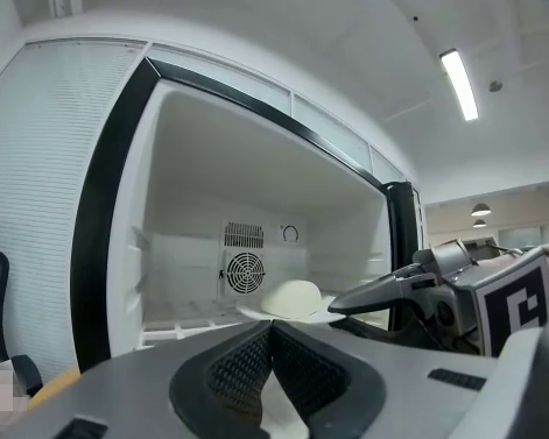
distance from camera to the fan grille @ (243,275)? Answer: Approx. 31.1 cm
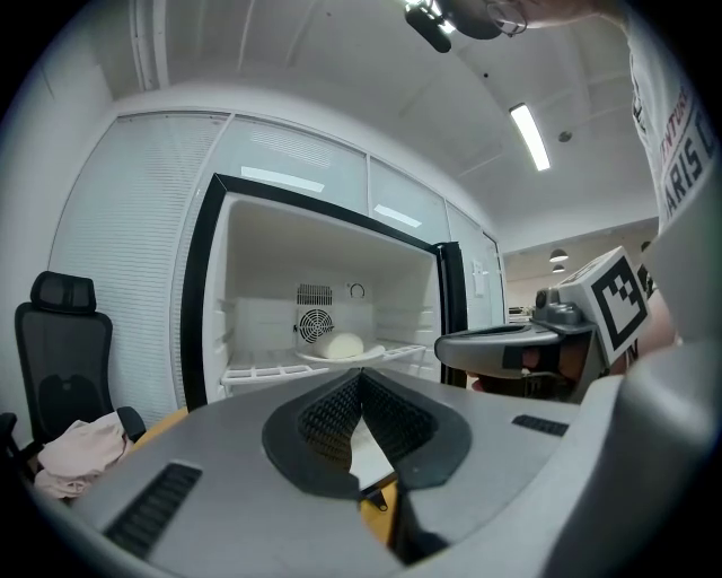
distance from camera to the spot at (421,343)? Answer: Approx. 33.7 cm
